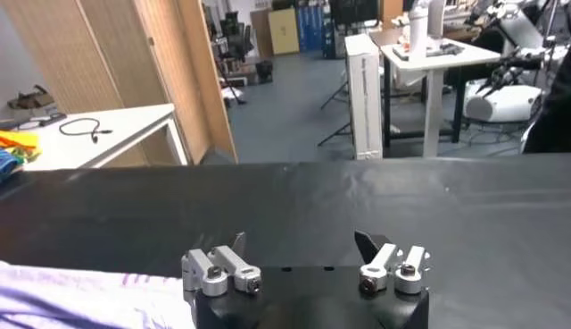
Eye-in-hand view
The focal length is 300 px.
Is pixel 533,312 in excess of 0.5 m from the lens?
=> No
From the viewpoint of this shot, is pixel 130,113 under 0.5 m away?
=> No
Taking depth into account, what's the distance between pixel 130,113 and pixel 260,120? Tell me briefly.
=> About 2.23 m, straight-line.
